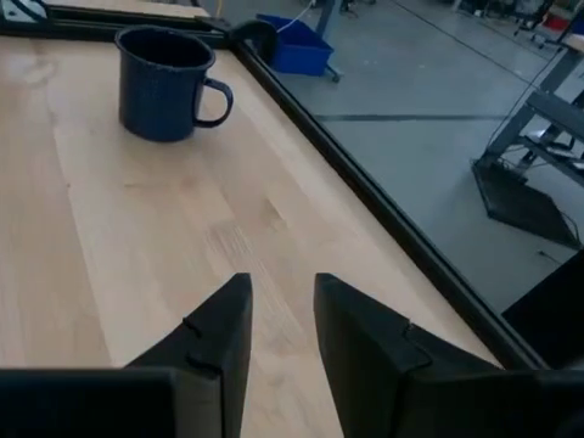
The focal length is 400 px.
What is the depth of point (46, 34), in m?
0.521
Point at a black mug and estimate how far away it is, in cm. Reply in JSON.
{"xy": [150, 89], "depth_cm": 38.2}
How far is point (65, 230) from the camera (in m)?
0.315
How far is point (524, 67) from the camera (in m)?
4.359
